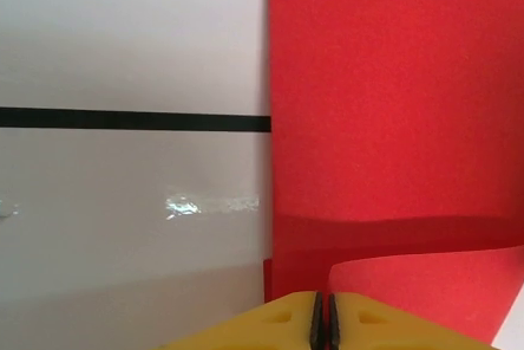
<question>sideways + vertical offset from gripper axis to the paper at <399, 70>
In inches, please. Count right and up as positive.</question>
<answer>[0.8, 1.3]</answer>
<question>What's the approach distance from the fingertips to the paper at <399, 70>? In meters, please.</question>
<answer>0.058</answer>
